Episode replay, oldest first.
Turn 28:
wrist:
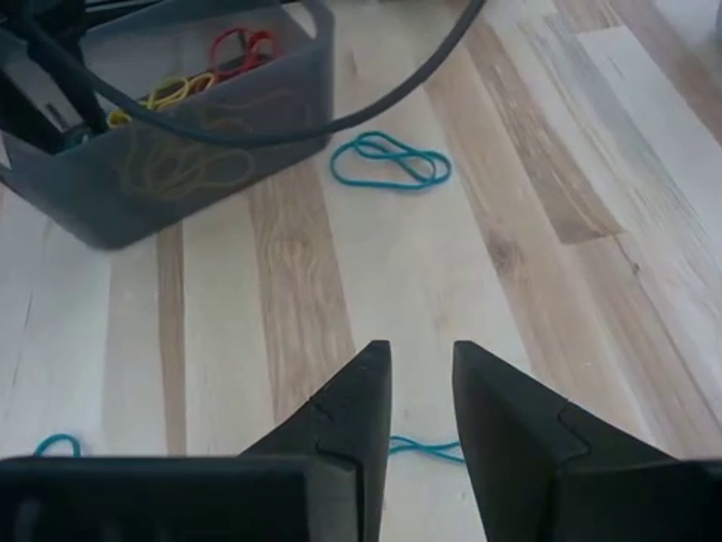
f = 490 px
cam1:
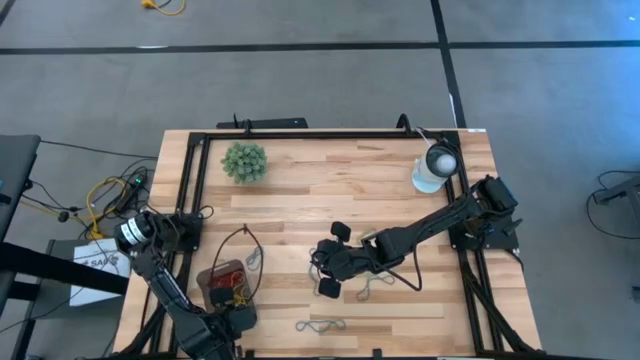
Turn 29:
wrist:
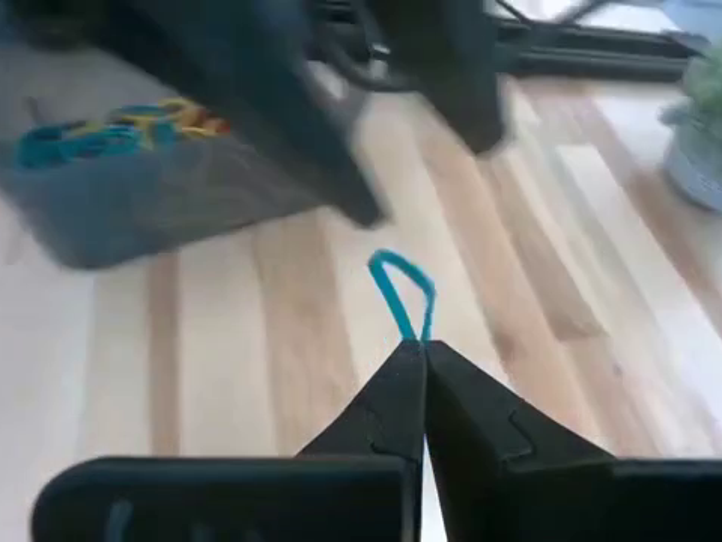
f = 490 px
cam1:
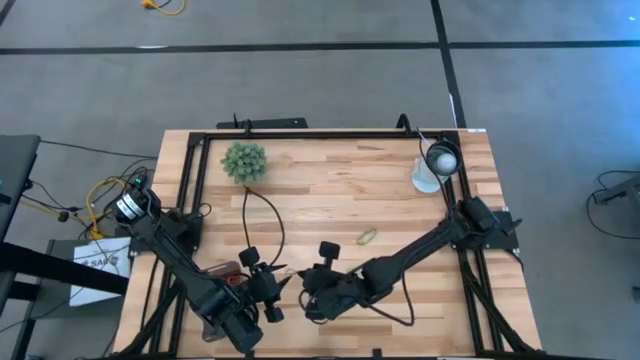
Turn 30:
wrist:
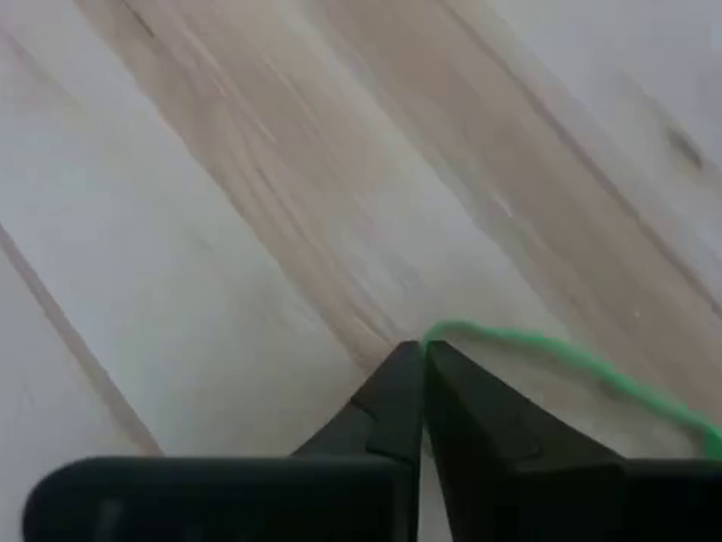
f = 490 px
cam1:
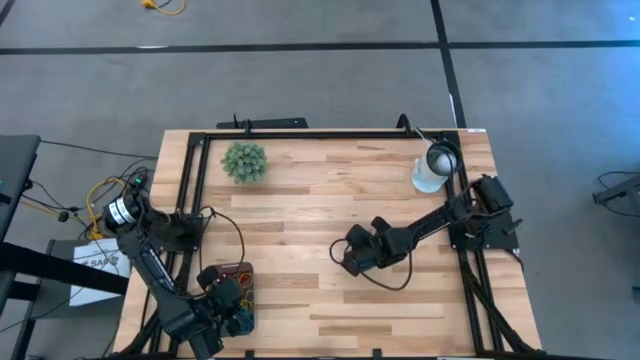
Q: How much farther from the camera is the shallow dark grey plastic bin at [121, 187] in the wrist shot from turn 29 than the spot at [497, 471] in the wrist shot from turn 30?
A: 16.9 centimetres.
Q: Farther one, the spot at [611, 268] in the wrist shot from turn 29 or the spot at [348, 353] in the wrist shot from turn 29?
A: The spot at [611, 268] in the wrist shot from turn 29.
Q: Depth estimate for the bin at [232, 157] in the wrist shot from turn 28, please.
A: About 29.7 centimetres.
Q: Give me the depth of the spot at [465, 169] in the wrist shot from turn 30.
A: About 11.6 centimetres.
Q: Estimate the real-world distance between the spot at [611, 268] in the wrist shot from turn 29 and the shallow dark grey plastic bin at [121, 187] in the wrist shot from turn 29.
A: About 32.1 centimetres.
